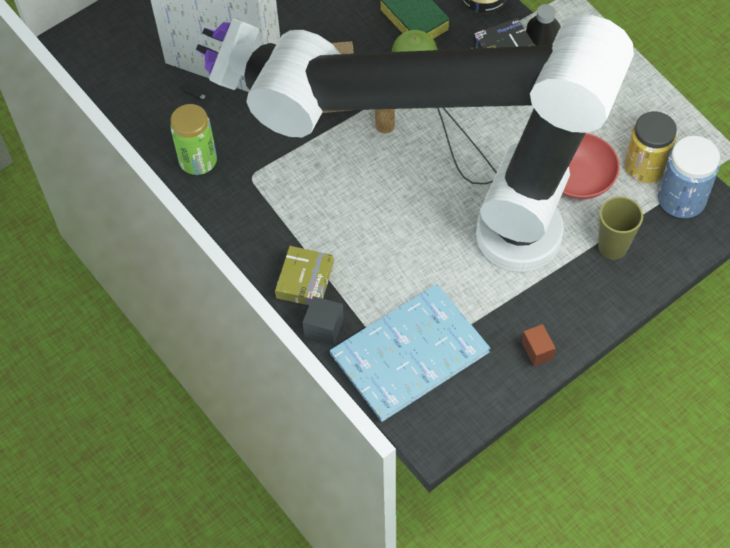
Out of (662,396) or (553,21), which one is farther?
(662,396)

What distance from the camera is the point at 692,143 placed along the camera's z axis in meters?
2.15

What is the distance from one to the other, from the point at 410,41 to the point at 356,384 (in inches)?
24.52

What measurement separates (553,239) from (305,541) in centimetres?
82.6

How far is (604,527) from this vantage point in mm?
2620

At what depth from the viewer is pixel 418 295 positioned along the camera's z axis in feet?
7.08

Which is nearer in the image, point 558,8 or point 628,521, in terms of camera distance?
point 558,8

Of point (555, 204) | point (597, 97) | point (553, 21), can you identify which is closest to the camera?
point (597, 97)

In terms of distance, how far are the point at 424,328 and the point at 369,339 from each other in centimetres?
8.7

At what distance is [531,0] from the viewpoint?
3264mm

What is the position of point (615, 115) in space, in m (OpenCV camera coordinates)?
(0.427, -0.269, 2.338)

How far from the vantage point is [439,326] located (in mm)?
2131

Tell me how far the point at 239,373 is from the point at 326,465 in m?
0.24

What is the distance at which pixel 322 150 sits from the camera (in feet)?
7.60

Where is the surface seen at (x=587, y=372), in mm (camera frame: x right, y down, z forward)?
(451, 200, 2781)

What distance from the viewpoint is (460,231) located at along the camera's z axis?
7.319 ft

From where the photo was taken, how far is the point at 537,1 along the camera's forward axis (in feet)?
10.70
